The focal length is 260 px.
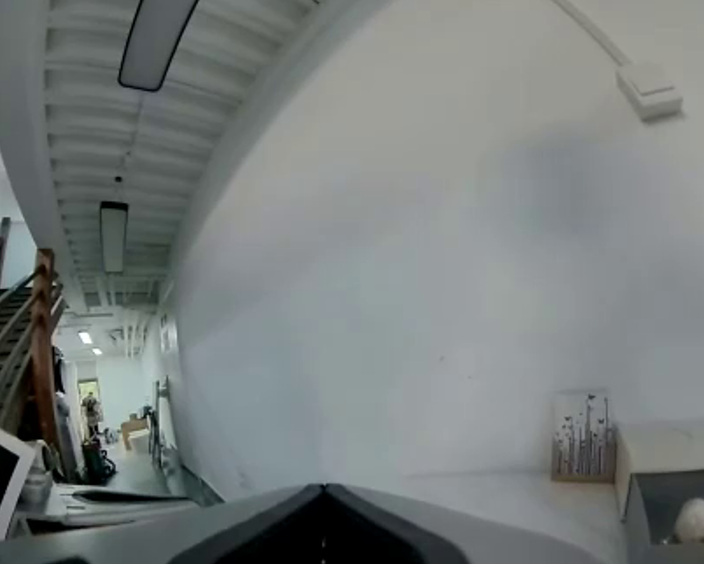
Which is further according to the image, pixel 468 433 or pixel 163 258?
pixel 163 258

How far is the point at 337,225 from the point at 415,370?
450 mm

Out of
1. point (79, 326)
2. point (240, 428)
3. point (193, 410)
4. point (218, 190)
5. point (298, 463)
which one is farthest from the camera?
point (79, 326)

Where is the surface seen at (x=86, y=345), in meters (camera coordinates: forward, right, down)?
(2.625, -3.739, 0.658)

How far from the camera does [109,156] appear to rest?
141.8 cm

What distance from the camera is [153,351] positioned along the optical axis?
2915 mm

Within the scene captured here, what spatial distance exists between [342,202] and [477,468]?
0.723 metres

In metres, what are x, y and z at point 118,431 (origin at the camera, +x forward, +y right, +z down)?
(2.589, -3.469, 2.006)

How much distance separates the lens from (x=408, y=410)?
530 millimetres

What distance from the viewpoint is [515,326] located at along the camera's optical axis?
0.425 meters

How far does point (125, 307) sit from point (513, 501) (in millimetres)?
4123

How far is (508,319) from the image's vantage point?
435 mm

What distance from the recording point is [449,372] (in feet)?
1.607

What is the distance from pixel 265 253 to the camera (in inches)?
40.76

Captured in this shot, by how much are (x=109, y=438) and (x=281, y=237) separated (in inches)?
172.66

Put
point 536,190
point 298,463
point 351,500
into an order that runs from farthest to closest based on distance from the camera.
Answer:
point 298,463 → point 536,190 → point 351,500

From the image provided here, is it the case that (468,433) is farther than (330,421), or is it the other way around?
(330,421)

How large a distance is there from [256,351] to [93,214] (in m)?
2.223

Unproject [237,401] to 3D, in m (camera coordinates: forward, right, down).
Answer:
(1.133, -0.569, 0.575)

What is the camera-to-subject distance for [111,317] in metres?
2.864

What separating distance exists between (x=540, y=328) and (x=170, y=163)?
7.537ft

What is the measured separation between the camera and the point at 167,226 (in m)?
2.311

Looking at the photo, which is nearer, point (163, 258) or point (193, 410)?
point (193, 410)
